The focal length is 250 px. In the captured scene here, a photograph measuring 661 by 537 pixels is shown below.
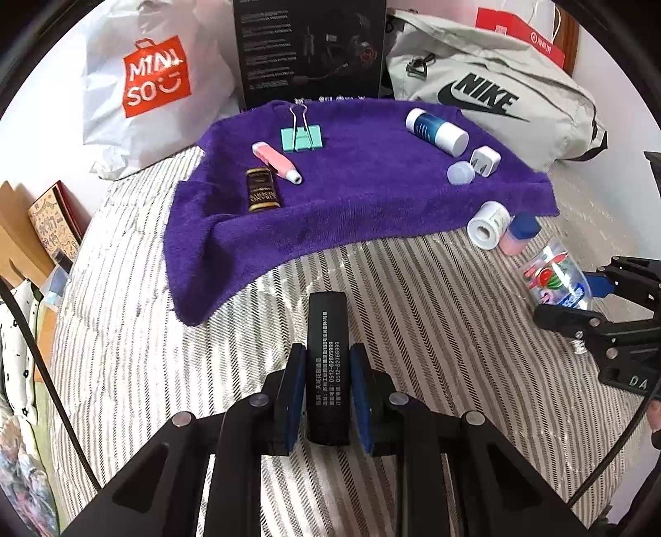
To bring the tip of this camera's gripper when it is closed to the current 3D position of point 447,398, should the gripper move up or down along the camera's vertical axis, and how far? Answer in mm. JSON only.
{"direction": "down", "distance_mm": 27}

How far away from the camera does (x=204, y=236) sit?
0.420ft

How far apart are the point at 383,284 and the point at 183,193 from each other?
0.150m

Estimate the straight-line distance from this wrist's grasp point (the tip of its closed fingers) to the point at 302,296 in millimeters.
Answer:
40

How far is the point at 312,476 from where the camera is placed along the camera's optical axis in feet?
0.322

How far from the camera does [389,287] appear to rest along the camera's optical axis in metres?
0.157

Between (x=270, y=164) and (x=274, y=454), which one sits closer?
(x=274, y=454)

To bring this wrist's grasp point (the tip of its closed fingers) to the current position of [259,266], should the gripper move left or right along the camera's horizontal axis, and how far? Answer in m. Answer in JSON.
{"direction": "left", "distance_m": 0.043}

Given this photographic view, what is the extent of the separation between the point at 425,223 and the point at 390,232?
0.028 meters

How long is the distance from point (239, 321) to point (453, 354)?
0.128 meters

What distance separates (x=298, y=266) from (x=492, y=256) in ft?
0.497

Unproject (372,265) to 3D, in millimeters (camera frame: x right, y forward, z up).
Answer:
(30, 167, 13)

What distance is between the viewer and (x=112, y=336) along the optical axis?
13.6 cm

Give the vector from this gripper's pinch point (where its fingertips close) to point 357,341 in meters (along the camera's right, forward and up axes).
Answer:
(0.017, 0.008, 0.004)

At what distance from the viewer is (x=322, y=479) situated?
0.097 metres

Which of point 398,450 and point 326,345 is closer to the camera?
point 398,450

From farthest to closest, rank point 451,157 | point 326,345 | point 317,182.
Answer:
point 451,157 > point 317,182 > point 326,345

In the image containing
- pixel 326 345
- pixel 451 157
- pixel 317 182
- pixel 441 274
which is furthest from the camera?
pixel 451 157

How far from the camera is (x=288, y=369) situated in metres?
0.099

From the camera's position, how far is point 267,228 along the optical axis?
0.142 metres

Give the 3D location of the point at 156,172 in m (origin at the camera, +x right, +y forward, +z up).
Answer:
(-0.220, 0.249, 0.147)

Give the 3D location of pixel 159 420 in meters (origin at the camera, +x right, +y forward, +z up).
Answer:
(-0.098, 0.109, -0.079)

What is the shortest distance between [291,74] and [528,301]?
38.9 cm

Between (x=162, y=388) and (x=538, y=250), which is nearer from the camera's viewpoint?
(x=162, y=388)

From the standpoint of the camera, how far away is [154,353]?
0.431 feet

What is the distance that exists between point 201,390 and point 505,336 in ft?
0.628

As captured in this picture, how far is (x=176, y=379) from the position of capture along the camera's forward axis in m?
0.124
